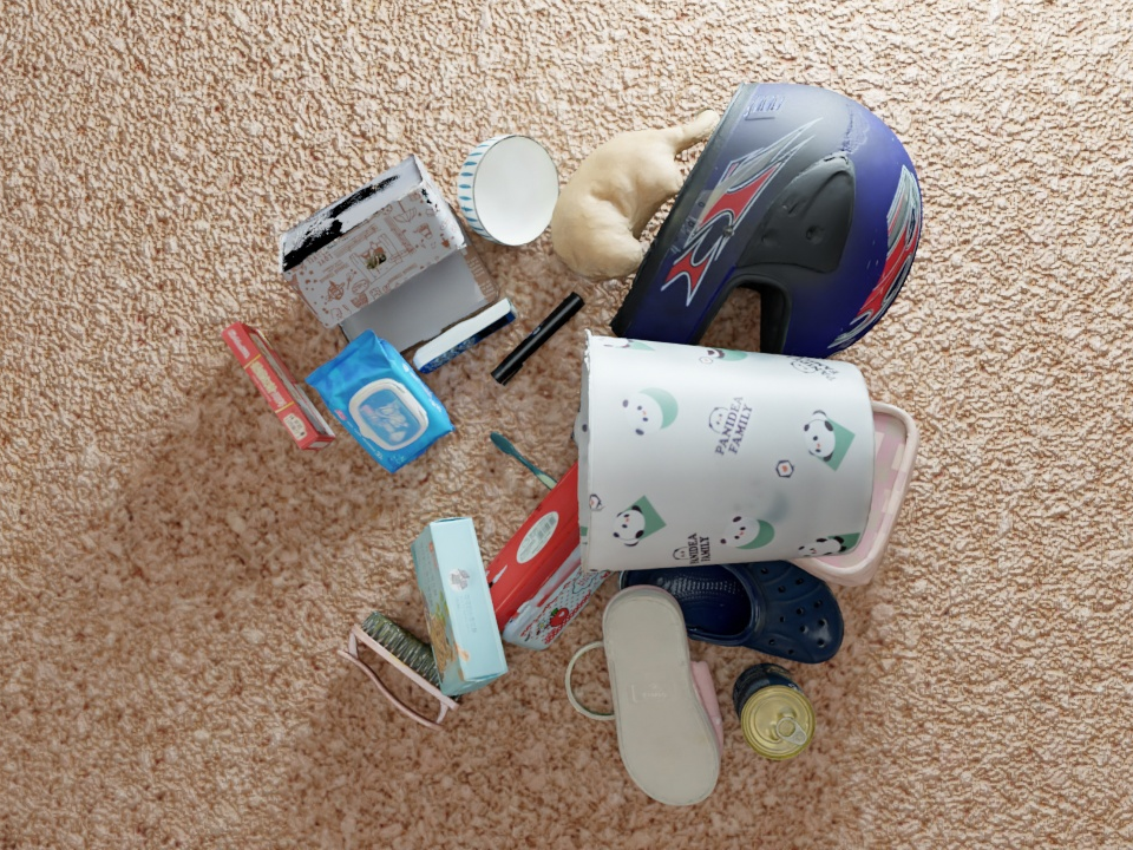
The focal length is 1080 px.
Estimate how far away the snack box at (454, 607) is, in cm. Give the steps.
Edges: (439, 519), (476, 690)
Physical span across the line of sight ≈ 18.5 cm
Apparent span = √((476 - 439)² + (690 - 519)²) = 175 px
Distance from the camera = focal length × physical span / apparent span = 1080 × 18.5 / 175 = 114.2 cm
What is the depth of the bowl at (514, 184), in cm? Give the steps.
Edges: (509, 134), (509, 246)
Physical span across the line of sight ≈ 12.1 cm
Apparent span = 246 - 134 = 112 px
Distance from the camera = focal length × physical span / apparent span = 1080 × 12.1 / 112 = 116.7 cm
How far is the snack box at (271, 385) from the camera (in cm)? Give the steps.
Edges: (233, 323), (321, 447)
Physical span across the line of sight ≈ 16.6 cm
Apparent span = √((321 - 233)² + (447 - 323)²) = 152 px
Distance from the camera = focal length × physical span / apparent span = 1080 × 16.6 / 152 = 117.9 cm
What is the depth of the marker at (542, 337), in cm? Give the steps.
Edges: (580, 295), (495, 381)
Physical span across the line of sight ≈ 13.3 cm
Apparent span = √((580 - 495)² + (381 - 295)²) = 121 px
Distance from the camera = focal length × physical span / apparent span = 1080 × 13.3 / 121 = 118.7 cm
